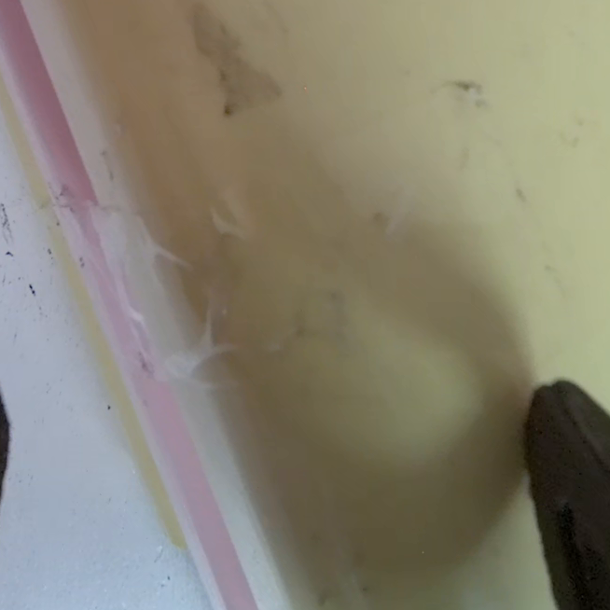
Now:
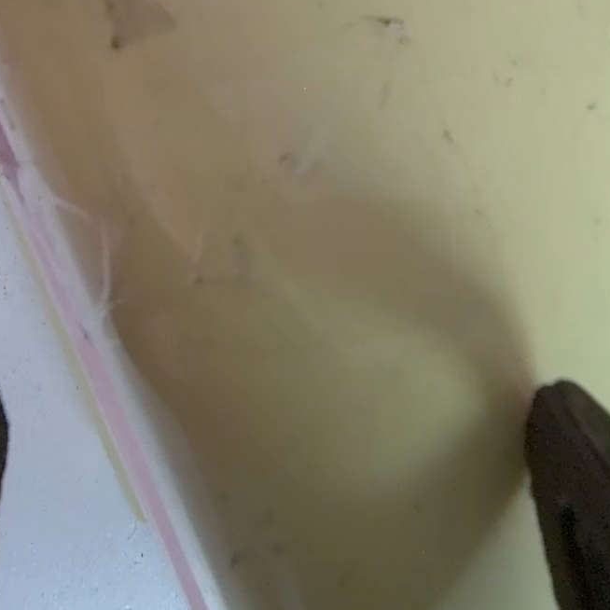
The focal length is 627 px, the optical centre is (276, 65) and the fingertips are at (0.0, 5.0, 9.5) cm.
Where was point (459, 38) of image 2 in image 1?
[532, 100]
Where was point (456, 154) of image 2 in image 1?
[528, 212]
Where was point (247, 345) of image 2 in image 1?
[350, 396]
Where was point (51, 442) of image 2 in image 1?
[82, 462]
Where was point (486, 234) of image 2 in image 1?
[555, 289]
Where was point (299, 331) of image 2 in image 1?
[396, 382]
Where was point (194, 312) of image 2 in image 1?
[295, 363]
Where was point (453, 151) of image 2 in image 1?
[525, 209]
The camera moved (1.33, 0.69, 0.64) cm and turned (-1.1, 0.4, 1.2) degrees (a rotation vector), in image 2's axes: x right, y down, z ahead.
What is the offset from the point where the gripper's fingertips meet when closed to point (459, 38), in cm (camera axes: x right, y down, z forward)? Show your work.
Match in image 1: (532, 100)
Lens distortion: small
Corrected for the turn = (532, 100) rotated by (1.1, -0.4, -1.2) degrees = (527, 83)
Parallax in x = 527 - 459 = 68 px
Pixels from centre = 527 - 276 = 251 px
Depth = (focal length * move right - pixels from centre * move ahead) / parallax = (627 * 1.33 - 251 * 0.64) / 68 = (833.91 - 160.64) / 68 = 673.27 / 68 = 9.9 cm
Right of the camera = (x - centre x) * depth / focal length = (459 - 276) * 9.9 / 627 = 2.9 cm
Down from the camera = (y - centre y) * depth / focal length = (38 - 65) * 9.9 / 627 = -0.4 cm
From the fingertips = (right, down, depth) - fingertips = (2.9, -0.4, 9.9) - (0.0, 5.0, 9.5) = (2.9, -5.4, 0.4) cm
Would the fingertips close on that exact spot? no
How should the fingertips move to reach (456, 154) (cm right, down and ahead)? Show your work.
Match in image 1: (528, 212)
Lens distortion: small
Corrected for the turn = (528, 212) rotated by (1.1, -0.4, -1.2) degrees = (525, 194)
Parallax in x = 525 - 456 = 69 px
Pixels from centre = 525 - 276 = 249 px
Depth = (focal length * move right - pixels from centre * move ahead) / parallax = (627 * 1.33 - 249 * 0.64) / 69 = (833.91 - 159.36) / 69 = 674.55 / 69 = 9.8 cm
Right of the camera = (x - centre x) * depth / focal length = (456 - 276) * 9.8 / 627 = 2.8 cm
Down from the camera = (y - centre y) * depth / focal length = (154 - 65) * 9.8 / 627 = 1.4 cm
From the fingertips = (right, down, depth) - fingertips = (2.8, 1.4, 9.8) - (0.0, 5.0, 9.5) = (2.8, -3.6, 0.3) cm
Would the fingertips close on that exact spot? no
